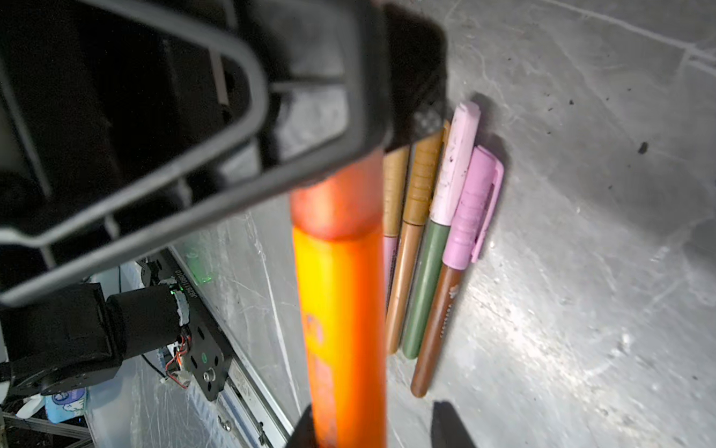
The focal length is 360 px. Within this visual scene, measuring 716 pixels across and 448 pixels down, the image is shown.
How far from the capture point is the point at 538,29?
154 millimetres

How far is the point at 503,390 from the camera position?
18.4cm

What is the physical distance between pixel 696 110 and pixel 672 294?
65 mm

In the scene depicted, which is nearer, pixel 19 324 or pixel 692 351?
pixel 692 351

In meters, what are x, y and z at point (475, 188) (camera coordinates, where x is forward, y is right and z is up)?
(0.170, 0.057, 0.016)

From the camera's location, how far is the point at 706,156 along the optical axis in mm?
122

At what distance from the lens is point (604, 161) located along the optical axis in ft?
0.468

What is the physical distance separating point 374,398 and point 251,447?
0.344 meters

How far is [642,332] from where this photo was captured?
0.461ft

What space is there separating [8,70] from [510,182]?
169mm

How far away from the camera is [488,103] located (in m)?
0.172

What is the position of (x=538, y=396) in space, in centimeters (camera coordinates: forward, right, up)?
(17.1, 8.7, -7.7)

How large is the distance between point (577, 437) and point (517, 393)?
0.095ft

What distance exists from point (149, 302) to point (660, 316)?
41.7 cm

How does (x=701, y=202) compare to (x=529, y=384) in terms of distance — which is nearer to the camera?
(x=701, y=202)

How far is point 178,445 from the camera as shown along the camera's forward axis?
46.7 centimetres

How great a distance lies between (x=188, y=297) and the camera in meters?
0.400

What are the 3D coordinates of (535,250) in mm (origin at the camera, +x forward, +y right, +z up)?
(165, 84, -12)

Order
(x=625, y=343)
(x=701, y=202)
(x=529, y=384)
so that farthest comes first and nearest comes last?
(x=529, y=384), (x=625, y=343), (x=701, y=202)

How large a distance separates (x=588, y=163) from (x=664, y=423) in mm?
102

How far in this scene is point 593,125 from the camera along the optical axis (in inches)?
5.66

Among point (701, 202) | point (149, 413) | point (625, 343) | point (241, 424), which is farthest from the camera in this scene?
point (149, 413)

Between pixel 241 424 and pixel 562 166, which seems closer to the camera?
pixel 562 166
